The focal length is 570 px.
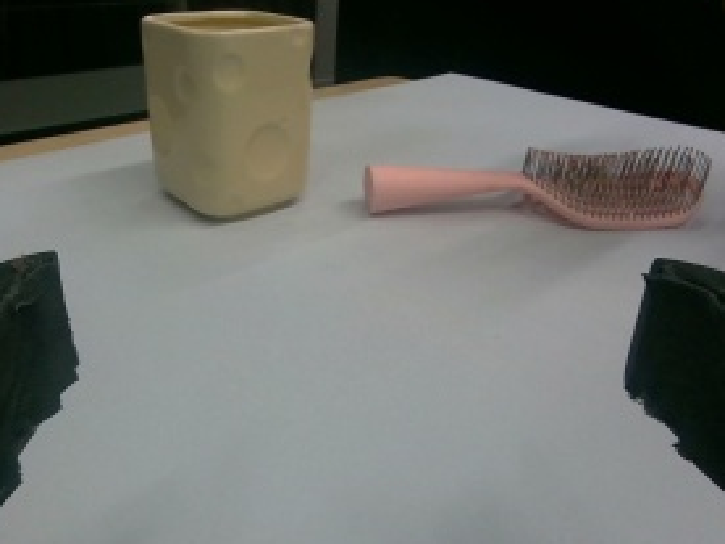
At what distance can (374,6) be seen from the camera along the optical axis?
4.972 feet

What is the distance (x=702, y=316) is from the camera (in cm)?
8.3

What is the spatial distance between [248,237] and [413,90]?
40.7 centimetres

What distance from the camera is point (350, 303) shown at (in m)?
0.28

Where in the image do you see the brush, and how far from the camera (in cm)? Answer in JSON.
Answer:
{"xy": [550, 185], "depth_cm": 37.8}

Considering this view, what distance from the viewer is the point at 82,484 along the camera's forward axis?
0.17m

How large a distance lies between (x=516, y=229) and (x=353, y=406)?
0.632 ft

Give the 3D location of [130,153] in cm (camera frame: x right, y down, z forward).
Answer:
(-18.2, -9.3, 42.4)

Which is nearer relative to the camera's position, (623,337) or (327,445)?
(327,445)

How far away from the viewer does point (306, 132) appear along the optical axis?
34.4 cm

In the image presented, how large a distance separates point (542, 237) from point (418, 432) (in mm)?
189

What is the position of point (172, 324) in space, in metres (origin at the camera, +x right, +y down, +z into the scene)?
(-0.085, 0.023, 0.245)

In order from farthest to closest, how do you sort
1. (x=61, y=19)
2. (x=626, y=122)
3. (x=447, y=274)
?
(x=61, y=19)
(x=626, y=122)
(x=447, y=274)

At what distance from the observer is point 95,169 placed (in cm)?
39.1

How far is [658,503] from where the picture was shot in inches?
7.71

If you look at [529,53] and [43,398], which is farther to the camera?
[529,53]

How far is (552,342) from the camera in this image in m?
0.27

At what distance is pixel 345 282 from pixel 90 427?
0.460 feet

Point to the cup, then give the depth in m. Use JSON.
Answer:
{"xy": [229, 109], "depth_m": 0.299}
